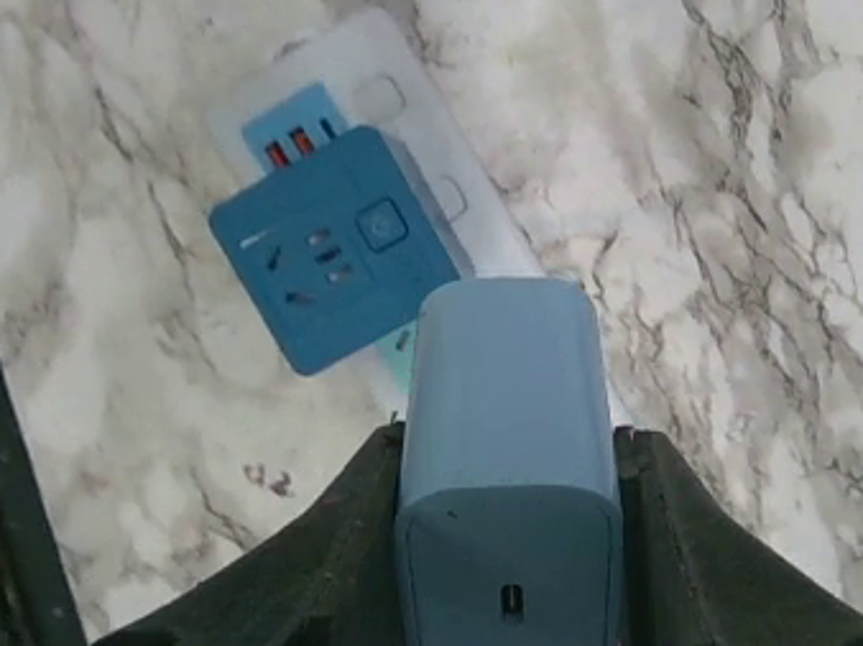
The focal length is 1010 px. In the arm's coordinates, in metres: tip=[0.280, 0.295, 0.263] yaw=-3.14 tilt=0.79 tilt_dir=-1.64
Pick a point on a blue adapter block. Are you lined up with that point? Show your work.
Blue adapter block: pixel (333, 246)
Spot straight below the gripper: (537, 449)
Gap right in the image ≈ -0.057 m
Gap up in the image ≈ 0.031 m
Image right, in the arm's axes = (cos(yaw), sin(yaw)) = (cos(-3.14), sin(-3.14)) = (-1.000, -0.002)
Image up, in the arm's axes = (-sin(yaw), cos(yaw)) = (0.002, -1.000)
Move = gap right · image right + gap up · image up = -0.057 · (-1.000, -0.002) + 0.031 · (0.002, -1.000) = (0.057, -0.031) m
New position = tip + move = (0.280, 0.295) + (0.057, -0.031) = (0.337, 0.264) m
Length of the move = √(0.057² + (-0.031)²) = 0.065 m
Lined up (within 0.02 m)? 0.065 ≥ 0.02, so no
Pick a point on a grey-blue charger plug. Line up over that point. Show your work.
Grey-blue charger plug: pixel (509, 491)
Spot straight below the gripper: (537, 449)
Gap right in the image ≈ -0.004 m
Gap up in the image ≈ 0.002 m
Image right, in the arm's axes = (cos(yaw), sin(yaw)) = (cos(-3.14), sin(-3.14)) = (-1.000, -0.002)
Image up, in the arm's axes = (-sin(yaw), cos(yaw)) = (0.002, -1.000)
Move = gap right · image right + gap up · image up = -0.004 · (-1.000, -0.002) + 0.002 · (0.002, -1.000) = (0.004, -0.002) m
New position = tip + move = (0.280, 0.295) + (0.004, -0.002) = (0.284, 0.293) m
Length of the move = √(0.004² + (-0.002)²) = 0.004 m
Lined up before the move (within 0.02 m)? 0.004 < 0.02, so yes
